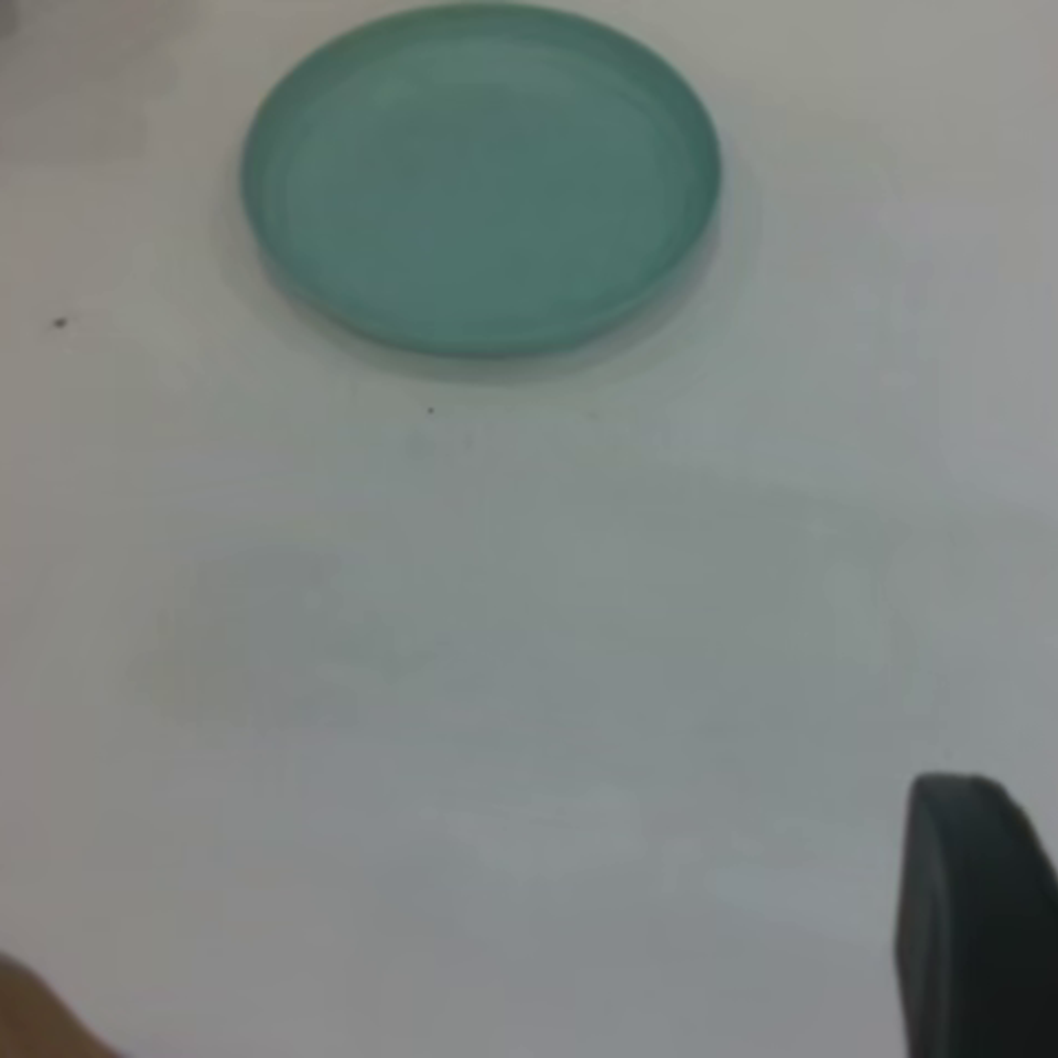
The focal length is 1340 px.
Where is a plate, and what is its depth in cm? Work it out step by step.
Position in the image: (479, 177)
Opposite edges: (243, 180), (719, 180)
Size in pixels = 719 - 243 = 476 px
Real size ≈ 22.8 cm
Depth = focal length × real size / size in pixels = 1340 × 22.8 / 476 = 64.2 cm
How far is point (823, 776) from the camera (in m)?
0.503
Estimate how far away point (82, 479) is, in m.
0.567
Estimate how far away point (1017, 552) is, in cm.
55.7
